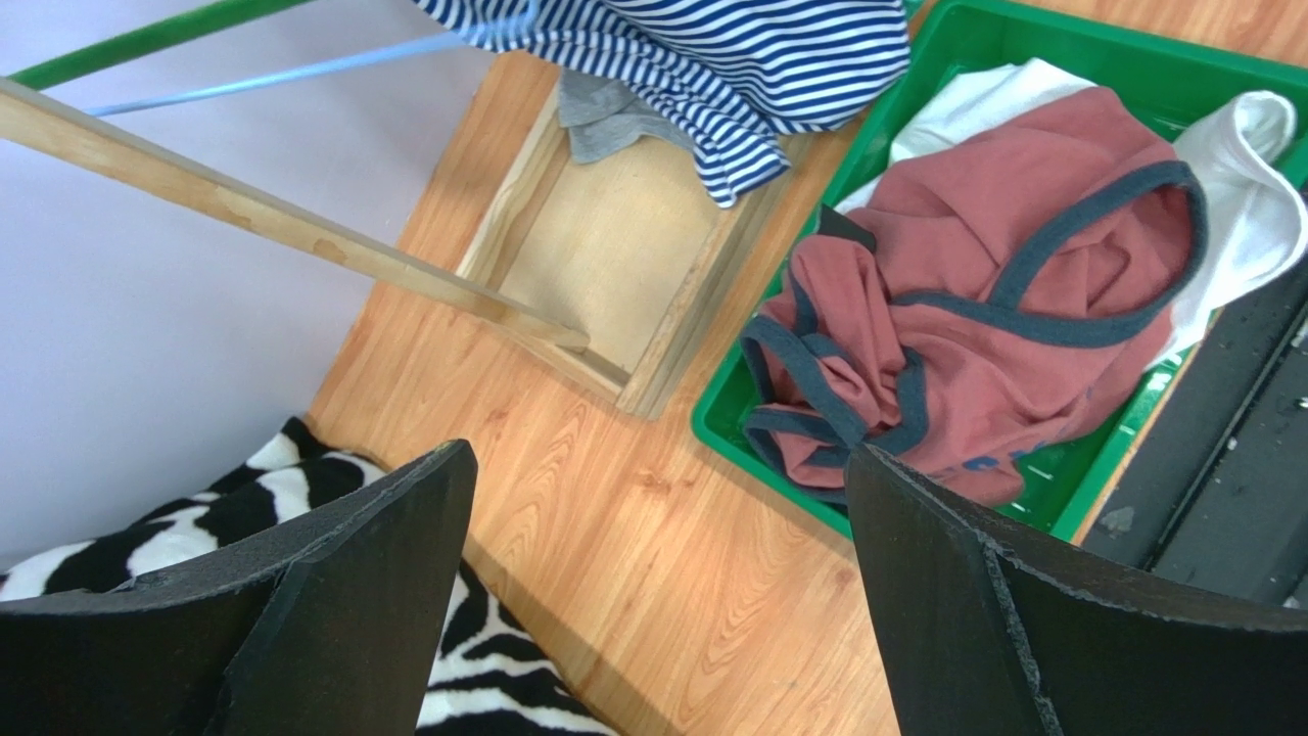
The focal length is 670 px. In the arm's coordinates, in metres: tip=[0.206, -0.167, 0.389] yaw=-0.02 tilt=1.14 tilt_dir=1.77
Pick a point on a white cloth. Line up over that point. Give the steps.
White cloth: at (1252, 169)
Going straight down, the gripper lands at: (887, 504)
Offset right in the picture ≈ 0.214 m
Offset up in the picture ≈ 0.177 m
Picture right, in the arm's axes = (cos(yaw), sin(yaw)) = (cos(-0.02), sin(-0.02)) = (1.000, -0.020)
Picture up, in the arm's axes = (-sin(yaw), cos(yaw)) = (0.020, 1.000)
Move = offset right × picture right + offset up × picture up = 0.214 × (1.000, -0.020) + 0.177 × (0.020, 1.000) = (0.218, 0.173) m
New position = tip + move = (0.206, -0.167) + (0.218, 0.173) = (0.424, 0.006) m
Distance to move = √(0.218² + 0.173²) = 0.278 m
Lined up already (within 0.02 m)? 0.278 ≥ 0.02, so no
